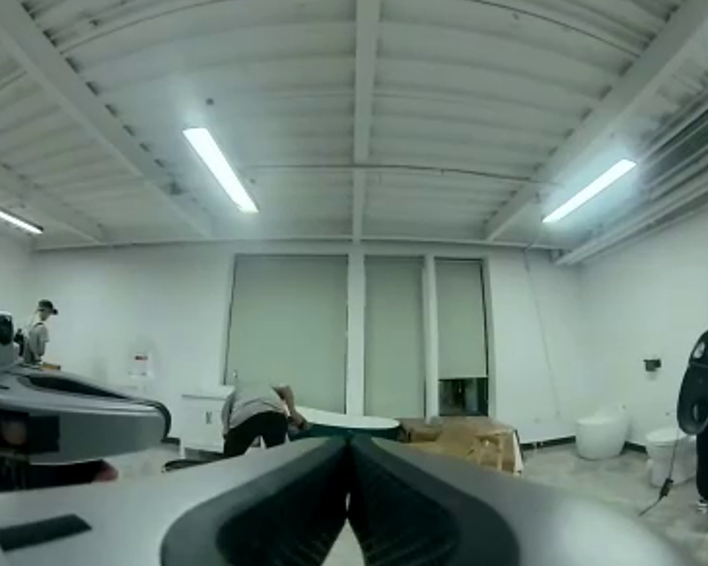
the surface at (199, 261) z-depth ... 3.76 m
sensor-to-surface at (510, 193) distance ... 2.89 m
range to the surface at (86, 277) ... 3.68 m
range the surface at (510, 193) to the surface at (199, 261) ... 3.96 m
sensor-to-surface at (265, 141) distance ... 2.25 m
